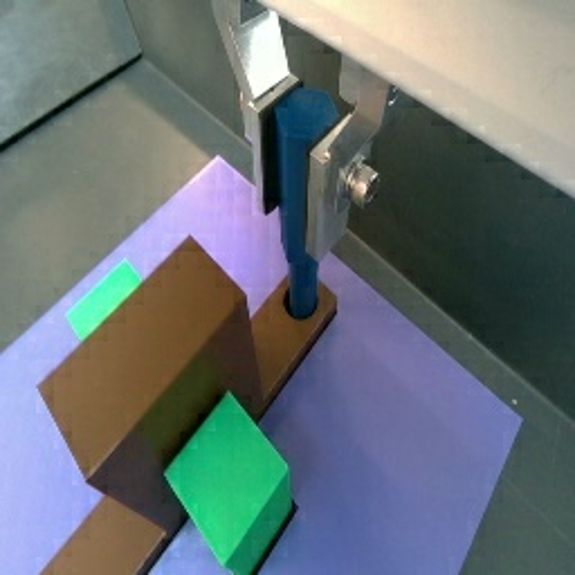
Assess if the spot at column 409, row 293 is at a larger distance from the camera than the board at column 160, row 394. Yes.
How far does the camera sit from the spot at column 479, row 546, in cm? Approx. 19.7 cm.
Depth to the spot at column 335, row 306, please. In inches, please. Approx. 7.8 in.
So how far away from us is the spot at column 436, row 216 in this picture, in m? Approx. 0.243 m.
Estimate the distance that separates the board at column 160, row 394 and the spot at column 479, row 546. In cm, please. Approx. 19.6 cm.
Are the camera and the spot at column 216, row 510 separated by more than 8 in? No.
